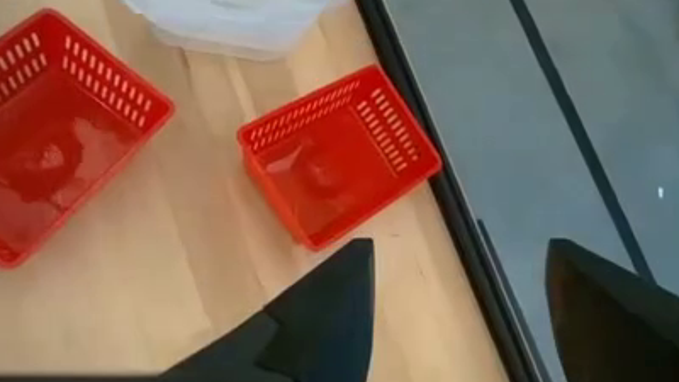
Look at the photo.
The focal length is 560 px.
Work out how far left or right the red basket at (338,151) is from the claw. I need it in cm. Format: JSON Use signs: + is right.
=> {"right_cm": -6.8}
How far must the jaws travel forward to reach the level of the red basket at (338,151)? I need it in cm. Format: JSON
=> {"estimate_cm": 40.6}
